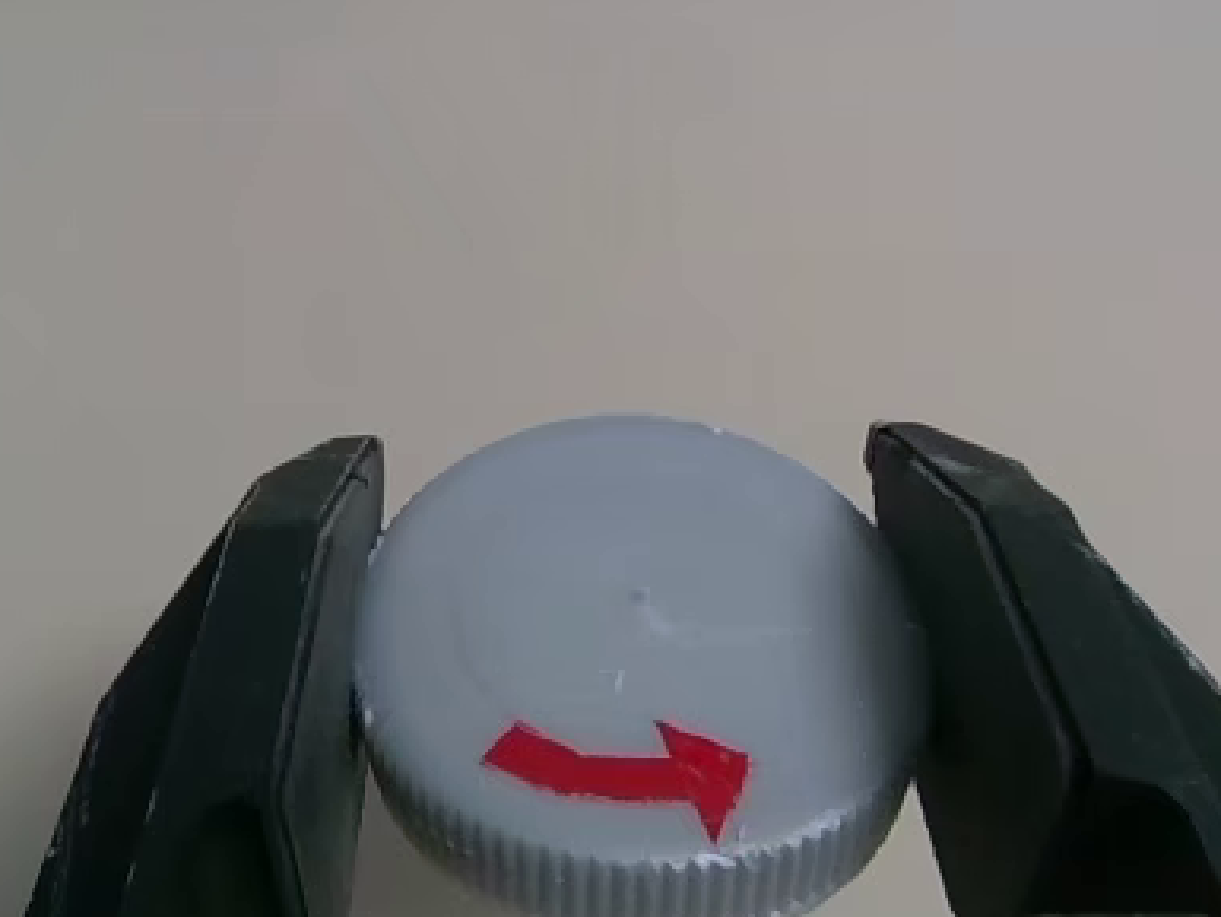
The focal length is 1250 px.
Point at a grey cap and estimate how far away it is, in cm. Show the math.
Position in the image: (635, 677)
Edge pixels: (356, 679), (924, 679)
Size in the image = 924 - 356 = 568 px
True size: about 4.8 cm
Depth = focal length * true size / size in the image = 1250 * 4.8 / 568 = 10.6 cm
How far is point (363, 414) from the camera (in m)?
0.233
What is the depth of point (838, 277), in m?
0.256
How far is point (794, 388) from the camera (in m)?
0.233
